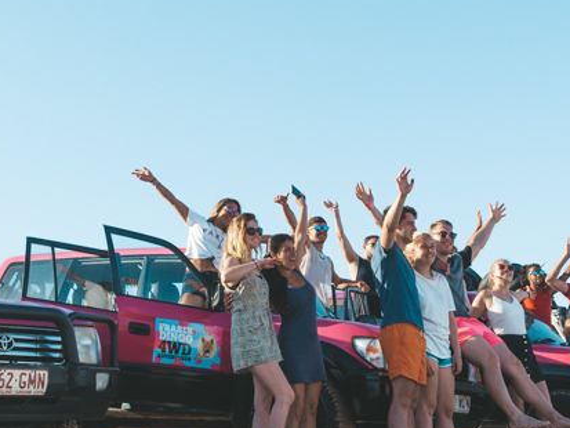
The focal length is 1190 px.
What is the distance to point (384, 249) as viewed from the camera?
8.33m

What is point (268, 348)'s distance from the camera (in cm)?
793

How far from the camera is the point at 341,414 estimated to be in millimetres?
8745

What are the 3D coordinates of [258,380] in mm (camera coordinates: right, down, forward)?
(-174, 1099, 7971)

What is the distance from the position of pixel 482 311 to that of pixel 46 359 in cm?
417

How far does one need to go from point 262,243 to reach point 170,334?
1.12 metres

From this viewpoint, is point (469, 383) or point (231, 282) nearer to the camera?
point (231, 282)

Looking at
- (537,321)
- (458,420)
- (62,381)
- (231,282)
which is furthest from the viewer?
(537,321)

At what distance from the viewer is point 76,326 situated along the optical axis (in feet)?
23.0

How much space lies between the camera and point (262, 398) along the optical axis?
314 inches

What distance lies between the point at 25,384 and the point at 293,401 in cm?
211

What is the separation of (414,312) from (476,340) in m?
1.12

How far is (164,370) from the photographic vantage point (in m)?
8.19

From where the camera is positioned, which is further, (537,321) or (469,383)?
(537,321)

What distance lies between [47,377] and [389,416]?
2.77 meters

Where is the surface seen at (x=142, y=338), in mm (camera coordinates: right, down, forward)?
(-967, 848, 8164)

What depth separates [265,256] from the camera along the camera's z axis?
850cm

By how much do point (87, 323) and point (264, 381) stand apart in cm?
137

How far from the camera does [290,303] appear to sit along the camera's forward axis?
8.17 metres

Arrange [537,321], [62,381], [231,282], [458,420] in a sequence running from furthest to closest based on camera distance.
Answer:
[537,321], [458,420], [231,282], [62,381]

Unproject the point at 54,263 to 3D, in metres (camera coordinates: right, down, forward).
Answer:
(-1.66, 0.35, 8.62)

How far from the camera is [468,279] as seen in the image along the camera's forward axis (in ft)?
36.2
